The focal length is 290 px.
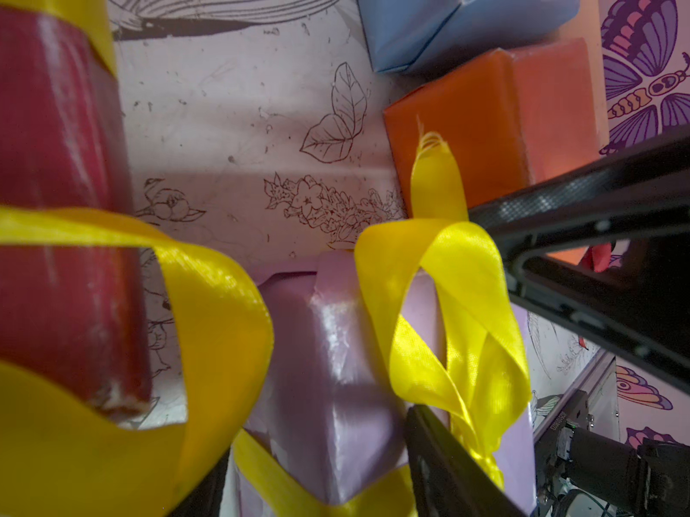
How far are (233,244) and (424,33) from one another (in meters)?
0.14

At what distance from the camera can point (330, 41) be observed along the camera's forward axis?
172mm

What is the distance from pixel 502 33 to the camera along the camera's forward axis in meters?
0.18

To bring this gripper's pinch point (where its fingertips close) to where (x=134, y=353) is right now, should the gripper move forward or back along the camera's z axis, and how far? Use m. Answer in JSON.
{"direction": "back", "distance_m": 0.043}

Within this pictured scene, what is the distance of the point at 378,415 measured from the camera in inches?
3.38

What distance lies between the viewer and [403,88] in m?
0.21

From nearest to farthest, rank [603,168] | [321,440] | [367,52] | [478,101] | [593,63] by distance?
[321,440] → [603,168] → [478,101] → [367,52] → [593,63]

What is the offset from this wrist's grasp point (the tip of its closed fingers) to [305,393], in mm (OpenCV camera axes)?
(-2, -15, -18)

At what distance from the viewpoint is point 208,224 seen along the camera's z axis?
128 mm

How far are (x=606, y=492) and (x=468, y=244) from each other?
1.411ft

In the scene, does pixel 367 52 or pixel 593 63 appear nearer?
pixel 367 52

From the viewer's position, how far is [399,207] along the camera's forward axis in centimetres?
21.2

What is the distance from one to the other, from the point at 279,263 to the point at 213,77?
0.291ft

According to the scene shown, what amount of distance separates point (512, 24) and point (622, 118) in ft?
1.75

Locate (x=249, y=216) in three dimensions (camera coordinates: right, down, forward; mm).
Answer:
(-49, -19, 141)

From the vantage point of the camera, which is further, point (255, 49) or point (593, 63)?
point (593, 63)

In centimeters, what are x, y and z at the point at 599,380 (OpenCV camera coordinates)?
(42.2, 19.0, 52.9)

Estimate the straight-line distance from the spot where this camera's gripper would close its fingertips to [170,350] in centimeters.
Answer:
7.2

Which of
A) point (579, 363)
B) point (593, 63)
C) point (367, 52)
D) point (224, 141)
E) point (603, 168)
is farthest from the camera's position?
point (579, 363)

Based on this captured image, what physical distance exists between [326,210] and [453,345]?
0.10m

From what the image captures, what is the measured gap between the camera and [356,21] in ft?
0.61

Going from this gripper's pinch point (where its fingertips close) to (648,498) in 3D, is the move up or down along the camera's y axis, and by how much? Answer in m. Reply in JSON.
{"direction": "down", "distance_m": 0.173}

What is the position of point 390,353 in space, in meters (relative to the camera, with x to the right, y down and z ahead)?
(0.012, 0.024, 0.081)

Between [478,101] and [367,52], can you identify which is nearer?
[478,101]

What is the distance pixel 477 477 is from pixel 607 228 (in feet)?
0.23

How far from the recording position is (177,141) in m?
0.12

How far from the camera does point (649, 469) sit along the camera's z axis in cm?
33.0
